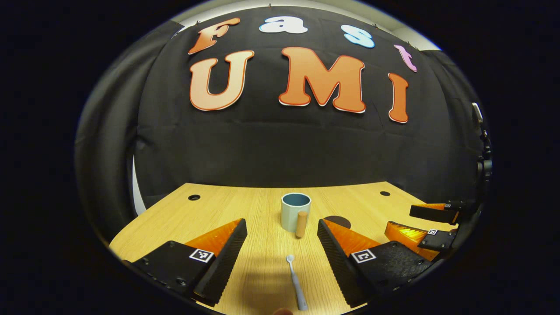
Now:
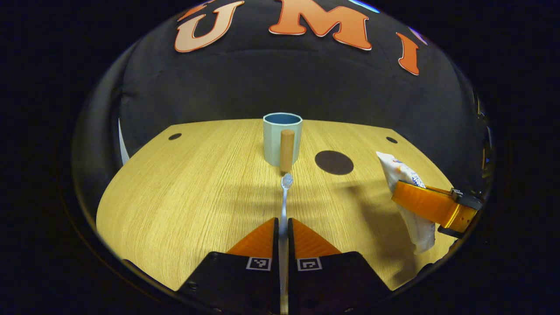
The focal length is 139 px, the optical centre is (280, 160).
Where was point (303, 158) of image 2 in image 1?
[311, 224]
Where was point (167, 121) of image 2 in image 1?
[183, 177]
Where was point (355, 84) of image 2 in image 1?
[351, 151]
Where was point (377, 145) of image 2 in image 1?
[372, 202]
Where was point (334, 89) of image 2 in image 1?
[333, 159]
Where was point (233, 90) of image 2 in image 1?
[249, 162]
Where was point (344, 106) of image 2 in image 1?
[341, 172]
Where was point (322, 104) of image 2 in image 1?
[322, 173]
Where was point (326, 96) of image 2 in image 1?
[326, 166]
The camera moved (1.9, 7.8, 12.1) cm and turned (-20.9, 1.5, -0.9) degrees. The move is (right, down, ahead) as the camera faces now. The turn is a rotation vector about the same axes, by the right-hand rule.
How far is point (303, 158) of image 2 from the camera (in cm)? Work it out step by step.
Match in image 1: (311, 224)
Lens distortion: too large to triangulate
Depth by eye ≈ 28.8 cm
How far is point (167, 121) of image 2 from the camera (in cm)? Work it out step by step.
Match in image 1: (183, 177)
Lens distortion: too large to triangulate
Depth by eye ≈ 45.8 cm
